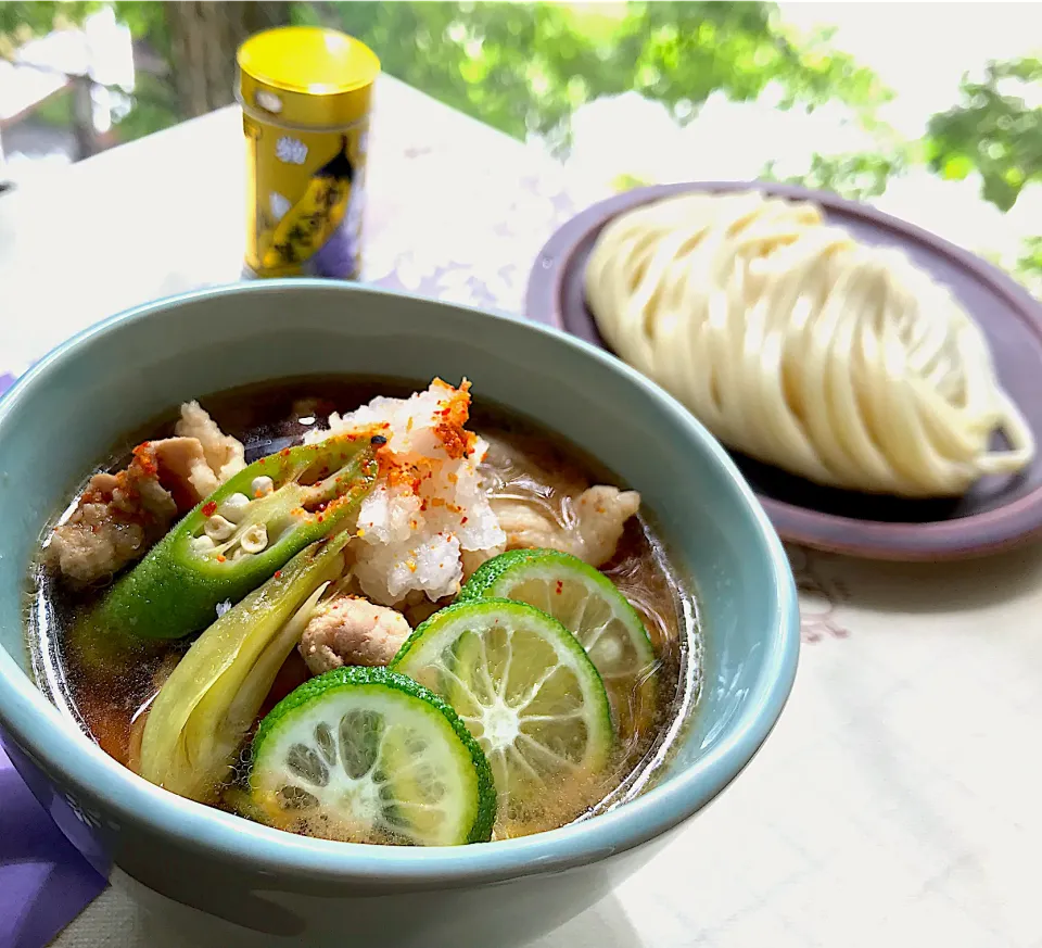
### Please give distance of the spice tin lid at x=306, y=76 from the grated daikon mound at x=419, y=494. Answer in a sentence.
It's about 15.8 centimeters.

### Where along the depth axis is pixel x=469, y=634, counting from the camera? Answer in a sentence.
It's roughly 30.6 centimeters from the lens.

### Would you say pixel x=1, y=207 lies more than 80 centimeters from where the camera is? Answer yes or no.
No.

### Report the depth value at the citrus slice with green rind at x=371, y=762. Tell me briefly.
Depth: 28.6 centimeters.

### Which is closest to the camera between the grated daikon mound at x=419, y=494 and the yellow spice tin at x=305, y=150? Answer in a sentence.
The grated daikon mound is in front.

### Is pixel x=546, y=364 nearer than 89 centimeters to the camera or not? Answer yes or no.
Yes.

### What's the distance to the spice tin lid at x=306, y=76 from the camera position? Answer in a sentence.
It's about 43.2 centimeters away.

